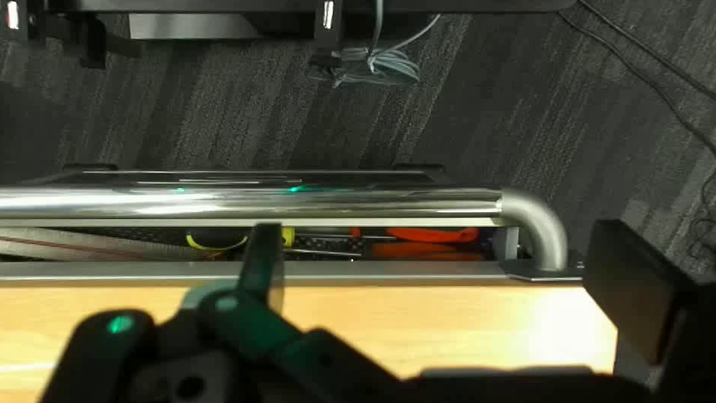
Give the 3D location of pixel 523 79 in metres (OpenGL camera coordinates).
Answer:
(0.363, 0.267, -1.234)

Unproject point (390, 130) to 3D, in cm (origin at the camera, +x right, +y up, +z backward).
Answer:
(7.2, 15.9, -124.6)

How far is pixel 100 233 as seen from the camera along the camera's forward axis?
417mm

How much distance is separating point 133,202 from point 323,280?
147 mm

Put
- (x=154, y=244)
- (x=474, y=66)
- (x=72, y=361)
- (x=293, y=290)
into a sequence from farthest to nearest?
(x=474, y=66)
(x=154, y=244)
(x=293, y=290)
(x=72, y=361)

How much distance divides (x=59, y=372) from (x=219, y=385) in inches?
1.25

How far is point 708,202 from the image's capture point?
4.211 feet

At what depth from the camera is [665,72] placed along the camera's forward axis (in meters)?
1.238

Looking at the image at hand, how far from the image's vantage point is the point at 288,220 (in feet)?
1.316

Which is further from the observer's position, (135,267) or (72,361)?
(135,267)

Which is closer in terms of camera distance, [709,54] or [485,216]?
[485,216]

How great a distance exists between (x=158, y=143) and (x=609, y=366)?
3.580 ft

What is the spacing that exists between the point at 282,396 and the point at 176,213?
32.8 centimetres

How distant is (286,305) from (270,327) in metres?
0.281

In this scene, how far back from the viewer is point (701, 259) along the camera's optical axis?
4.281 feet

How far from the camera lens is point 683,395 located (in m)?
0.079

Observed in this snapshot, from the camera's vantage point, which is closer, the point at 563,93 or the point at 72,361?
the point at 72,361

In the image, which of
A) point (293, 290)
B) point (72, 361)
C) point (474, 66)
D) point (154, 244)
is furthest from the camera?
point (474, 66)

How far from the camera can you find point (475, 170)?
1.263 m

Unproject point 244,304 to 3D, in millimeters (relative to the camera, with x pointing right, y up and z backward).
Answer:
(-23, -21, -111)

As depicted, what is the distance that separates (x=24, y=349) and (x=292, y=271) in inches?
7.60

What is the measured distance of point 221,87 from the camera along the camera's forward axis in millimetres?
1226

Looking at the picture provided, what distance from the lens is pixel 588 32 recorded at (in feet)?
4.018
